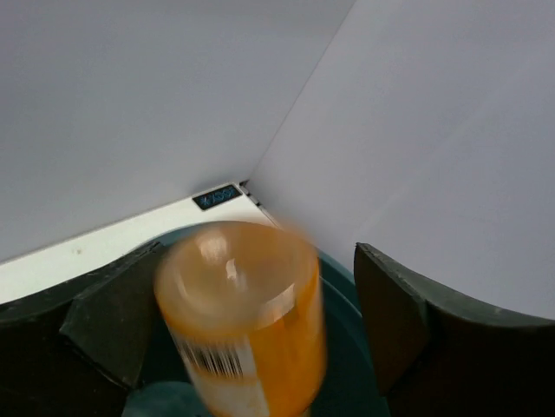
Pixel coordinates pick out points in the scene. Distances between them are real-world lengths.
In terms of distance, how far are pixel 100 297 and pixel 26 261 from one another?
390 mm

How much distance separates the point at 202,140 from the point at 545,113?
18.07 inches

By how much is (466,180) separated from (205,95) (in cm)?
39.5

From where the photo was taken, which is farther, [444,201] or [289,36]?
[444,201]

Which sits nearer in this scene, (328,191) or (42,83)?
(42,83)

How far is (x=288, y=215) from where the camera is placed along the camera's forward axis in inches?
27.92

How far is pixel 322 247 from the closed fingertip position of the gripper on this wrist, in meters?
0.547

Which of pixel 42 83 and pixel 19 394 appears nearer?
pixel 19 394

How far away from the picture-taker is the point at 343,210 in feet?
2.075

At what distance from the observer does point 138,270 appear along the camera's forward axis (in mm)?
119

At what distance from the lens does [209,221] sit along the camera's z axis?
0.584 metres

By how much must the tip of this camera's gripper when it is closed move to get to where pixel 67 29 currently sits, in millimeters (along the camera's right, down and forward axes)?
(-150, -155, 107)

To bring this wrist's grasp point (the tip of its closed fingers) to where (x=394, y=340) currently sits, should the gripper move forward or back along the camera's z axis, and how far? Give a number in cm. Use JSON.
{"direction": "back", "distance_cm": 5.0}

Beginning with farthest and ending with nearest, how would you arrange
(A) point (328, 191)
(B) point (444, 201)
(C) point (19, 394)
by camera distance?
(A) point (328, 191) > (B) point (444, 201) > (C) point (19, 394)

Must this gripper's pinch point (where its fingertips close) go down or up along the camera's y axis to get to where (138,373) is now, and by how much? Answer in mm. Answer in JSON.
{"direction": "down", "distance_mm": 41}

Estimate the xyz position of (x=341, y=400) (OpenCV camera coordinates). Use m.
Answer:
(0.056, 0.151, 0.269)

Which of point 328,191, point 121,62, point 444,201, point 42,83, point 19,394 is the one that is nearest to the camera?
point 19,394

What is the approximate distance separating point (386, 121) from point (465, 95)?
11.4cm

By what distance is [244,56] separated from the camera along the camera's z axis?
0.428 meters

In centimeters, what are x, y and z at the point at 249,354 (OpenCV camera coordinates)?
(-0.7, 4.8, 11.4)

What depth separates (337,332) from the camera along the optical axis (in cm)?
27.7

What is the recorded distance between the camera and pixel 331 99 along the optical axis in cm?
58.5

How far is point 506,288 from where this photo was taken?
1.690ft

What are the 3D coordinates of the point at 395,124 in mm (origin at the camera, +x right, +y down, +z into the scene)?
(197, -138, 539)

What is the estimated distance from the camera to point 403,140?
21.19 inches

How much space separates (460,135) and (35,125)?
20.59 inches

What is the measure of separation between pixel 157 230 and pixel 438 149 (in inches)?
17.53
